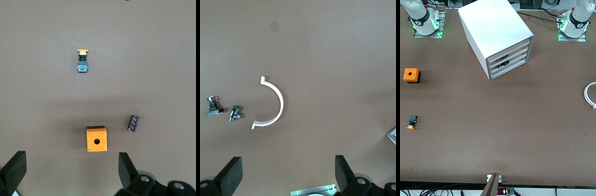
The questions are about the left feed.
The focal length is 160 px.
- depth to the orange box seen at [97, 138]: 581 millimeters
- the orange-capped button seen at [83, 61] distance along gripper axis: 424 millimeters
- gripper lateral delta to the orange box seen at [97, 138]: 61 millimeters to the right
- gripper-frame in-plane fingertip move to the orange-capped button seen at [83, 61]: 10 millimeters to the right, 144 millimeters up
